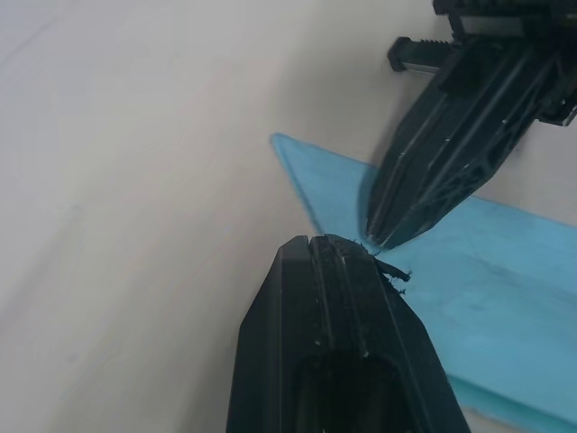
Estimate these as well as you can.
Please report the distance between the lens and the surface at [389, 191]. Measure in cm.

About 10.3 cm

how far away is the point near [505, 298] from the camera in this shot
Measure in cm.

About 9.9 cm

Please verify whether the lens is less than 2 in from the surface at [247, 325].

No

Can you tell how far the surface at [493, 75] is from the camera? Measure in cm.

About 9.5 cm

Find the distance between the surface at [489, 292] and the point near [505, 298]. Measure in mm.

About 4 mm

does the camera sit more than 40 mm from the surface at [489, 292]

Yes

